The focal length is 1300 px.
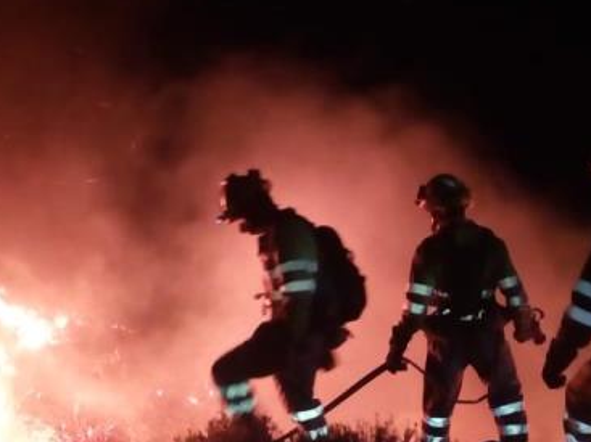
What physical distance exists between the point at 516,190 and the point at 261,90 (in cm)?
308

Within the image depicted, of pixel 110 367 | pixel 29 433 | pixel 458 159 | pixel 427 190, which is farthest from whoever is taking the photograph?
pixel 458 159

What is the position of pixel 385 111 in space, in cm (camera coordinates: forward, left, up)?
(1414, -98, 119)

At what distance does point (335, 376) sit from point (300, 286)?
5.50 meters

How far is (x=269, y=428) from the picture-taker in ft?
22.7

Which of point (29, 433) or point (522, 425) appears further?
point (29, 433)

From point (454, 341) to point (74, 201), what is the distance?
24.7 ft

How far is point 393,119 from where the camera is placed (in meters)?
14.1

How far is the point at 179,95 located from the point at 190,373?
4.09 metres

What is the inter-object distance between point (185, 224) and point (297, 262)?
631 centimetres

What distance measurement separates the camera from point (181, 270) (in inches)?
504

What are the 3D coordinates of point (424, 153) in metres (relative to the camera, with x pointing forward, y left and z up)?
(13.98, -1.39, 0.73)

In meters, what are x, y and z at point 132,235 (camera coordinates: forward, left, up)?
(13.26, 1.66, -0.15)

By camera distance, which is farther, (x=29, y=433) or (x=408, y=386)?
(x=408, y=386)

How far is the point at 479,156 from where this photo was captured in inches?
592

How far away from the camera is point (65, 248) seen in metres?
13.5

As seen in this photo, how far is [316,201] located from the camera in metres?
13.0

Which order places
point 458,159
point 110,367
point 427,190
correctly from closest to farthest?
1. point 427,190
2. point 110,367
3. point 458,159

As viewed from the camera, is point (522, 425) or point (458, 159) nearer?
point (522, 425)

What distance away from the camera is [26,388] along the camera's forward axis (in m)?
11.3

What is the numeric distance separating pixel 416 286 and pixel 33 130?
30.1ft

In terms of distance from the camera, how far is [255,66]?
15.5 metres

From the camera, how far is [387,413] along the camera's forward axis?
482 inches
